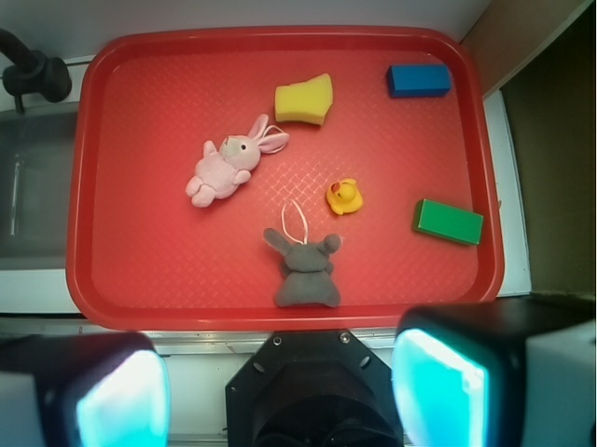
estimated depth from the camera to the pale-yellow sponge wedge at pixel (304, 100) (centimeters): 28.1
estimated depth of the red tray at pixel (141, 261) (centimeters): 29.5
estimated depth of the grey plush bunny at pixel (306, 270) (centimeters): 25.9
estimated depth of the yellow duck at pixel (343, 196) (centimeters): 27.7
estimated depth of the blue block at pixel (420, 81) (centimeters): 30.0
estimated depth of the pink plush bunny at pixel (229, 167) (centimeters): 27.2
